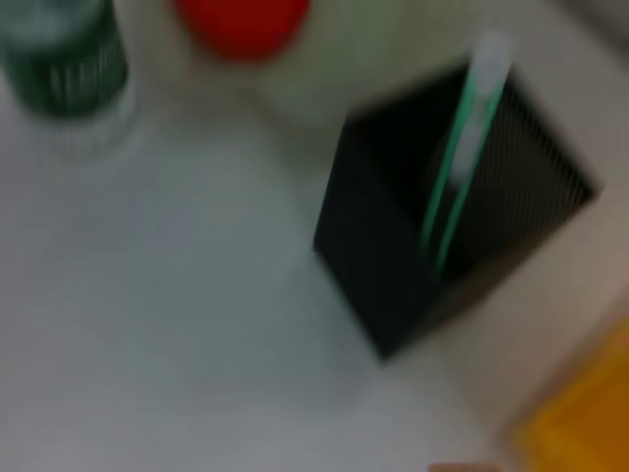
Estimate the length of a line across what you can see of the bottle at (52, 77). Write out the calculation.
Physical size: about 5.8 cm
Endpoints: (7, 77), (128, 77)
Apparent size = 128 - 7 = 121 px
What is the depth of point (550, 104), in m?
0.39
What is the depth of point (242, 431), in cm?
28.8
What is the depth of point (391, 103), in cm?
23.6
